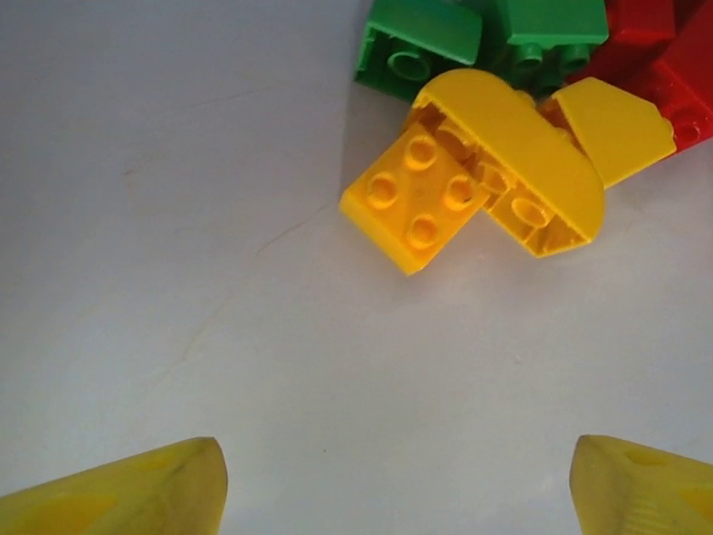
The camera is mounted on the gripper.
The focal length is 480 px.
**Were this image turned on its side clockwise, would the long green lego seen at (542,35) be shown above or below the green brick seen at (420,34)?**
Below.

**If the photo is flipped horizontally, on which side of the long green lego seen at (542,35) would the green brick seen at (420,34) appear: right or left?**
Right.

